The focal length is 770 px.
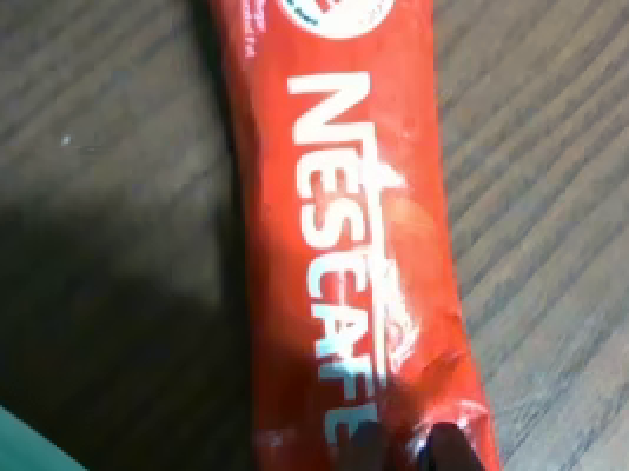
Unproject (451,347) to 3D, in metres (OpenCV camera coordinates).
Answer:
(0.017, 0.014, 0.094)

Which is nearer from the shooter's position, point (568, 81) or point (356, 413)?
point (356, 413)

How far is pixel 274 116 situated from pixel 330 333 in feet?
0.091

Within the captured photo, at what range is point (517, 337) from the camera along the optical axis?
11.0 cm

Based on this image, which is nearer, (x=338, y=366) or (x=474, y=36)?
(x=338, y=366)

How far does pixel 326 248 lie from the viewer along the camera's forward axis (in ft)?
0.309

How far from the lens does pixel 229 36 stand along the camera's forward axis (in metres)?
0.098

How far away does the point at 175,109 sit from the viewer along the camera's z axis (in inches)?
4.09

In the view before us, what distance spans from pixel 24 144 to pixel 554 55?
0.078m

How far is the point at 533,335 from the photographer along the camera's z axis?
0.110 meters

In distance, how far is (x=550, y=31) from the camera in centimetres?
11.7

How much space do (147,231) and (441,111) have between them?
0.148ft

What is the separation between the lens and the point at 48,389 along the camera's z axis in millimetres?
96

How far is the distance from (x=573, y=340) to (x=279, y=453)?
0.156 feet

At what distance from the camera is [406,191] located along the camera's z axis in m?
0.095

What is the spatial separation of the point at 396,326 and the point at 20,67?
0.058 meters

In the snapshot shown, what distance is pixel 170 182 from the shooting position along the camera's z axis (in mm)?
102

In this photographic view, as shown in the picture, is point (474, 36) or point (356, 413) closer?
point (356, 413)

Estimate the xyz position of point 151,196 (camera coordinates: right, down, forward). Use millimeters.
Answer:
(-21, -5, 102)

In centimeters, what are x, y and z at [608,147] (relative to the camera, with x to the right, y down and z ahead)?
(4.7, -1.4, 11.7)
